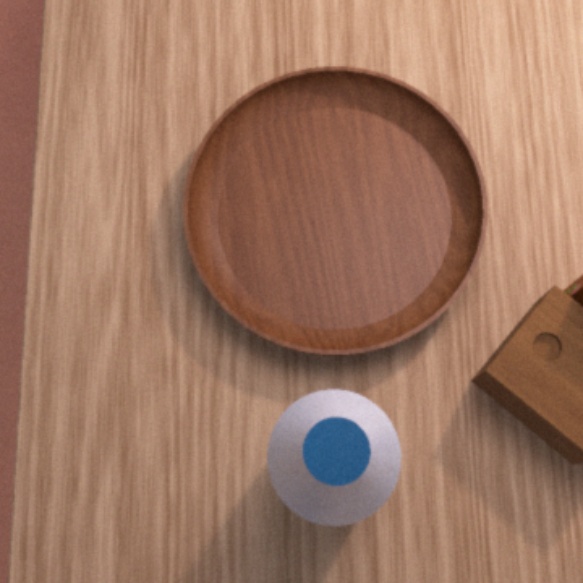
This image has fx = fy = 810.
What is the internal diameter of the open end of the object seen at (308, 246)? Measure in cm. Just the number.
20.6
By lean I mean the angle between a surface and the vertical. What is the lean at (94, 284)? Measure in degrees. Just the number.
90
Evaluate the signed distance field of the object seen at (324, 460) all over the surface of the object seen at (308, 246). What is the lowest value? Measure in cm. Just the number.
3.6
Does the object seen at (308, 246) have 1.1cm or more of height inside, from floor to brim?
Yes.
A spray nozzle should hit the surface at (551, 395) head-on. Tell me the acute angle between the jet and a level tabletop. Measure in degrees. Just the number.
90
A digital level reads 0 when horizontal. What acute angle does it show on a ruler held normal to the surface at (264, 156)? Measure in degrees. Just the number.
90
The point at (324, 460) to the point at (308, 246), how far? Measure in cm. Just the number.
25.2
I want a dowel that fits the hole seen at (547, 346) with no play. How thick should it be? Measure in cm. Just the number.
1.9
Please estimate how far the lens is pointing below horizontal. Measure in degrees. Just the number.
76
